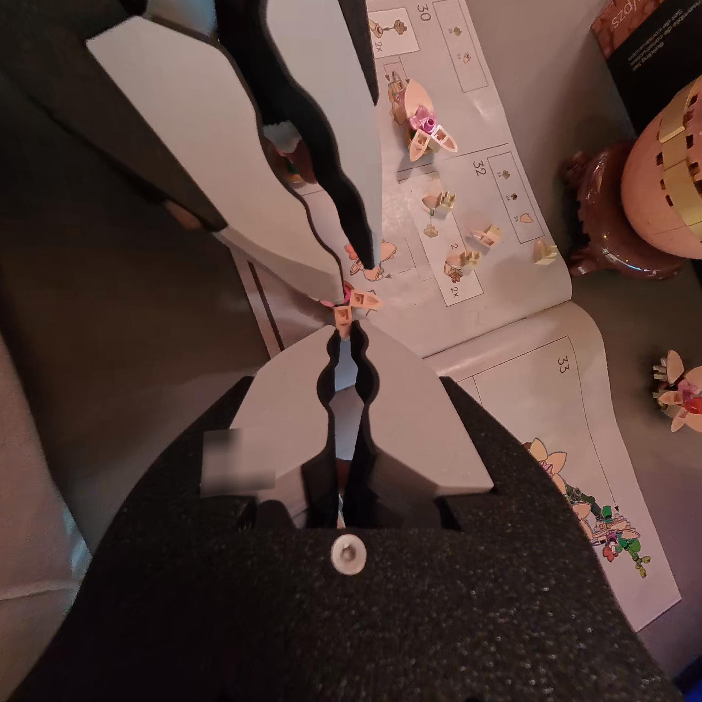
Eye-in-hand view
Prompt: Tell me which of the point at (503, 2) and the point at (278, 569) sits nearer to the lens.
1: the point at (503, 2) 2: the point at (278, 569)
Response: 2

Prompt: From the camera's point of view, how much farther is the point at (433, 179) than the point at (91, 412)?
1: 1.5 inches 2: 1.0 inches
Response: 1

Prompt: Taking 3 inches as the threshold, is the point at (87, 249) beyond it from the camera?
1: No 2: Yes
Response: 2

Prompt: is the camera less than 4 inches away from the point at (435, 245)
1: Yes 2: No
Response: 2

